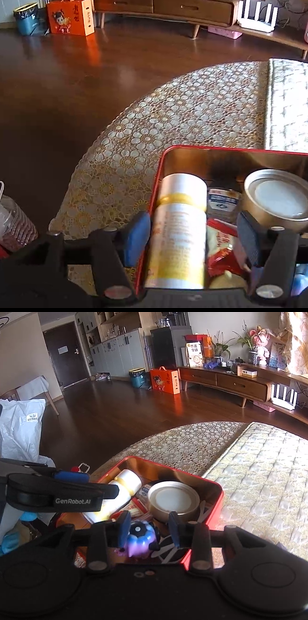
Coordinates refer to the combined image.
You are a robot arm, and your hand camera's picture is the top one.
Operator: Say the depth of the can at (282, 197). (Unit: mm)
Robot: The depth is 214 mm.
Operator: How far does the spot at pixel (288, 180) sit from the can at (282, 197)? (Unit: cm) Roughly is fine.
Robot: About 3 cm apart.
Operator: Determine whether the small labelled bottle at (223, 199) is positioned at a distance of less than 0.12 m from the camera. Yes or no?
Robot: no
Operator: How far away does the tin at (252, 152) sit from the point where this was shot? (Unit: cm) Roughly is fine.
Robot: The camera is 23 cm from the tin at (252, 152).
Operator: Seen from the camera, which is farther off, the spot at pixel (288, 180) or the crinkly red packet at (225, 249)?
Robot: The spot at pixel (288, 180) is further.
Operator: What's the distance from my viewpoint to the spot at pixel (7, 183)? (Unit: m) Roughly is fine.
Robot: Its depth is about 0.98 m.
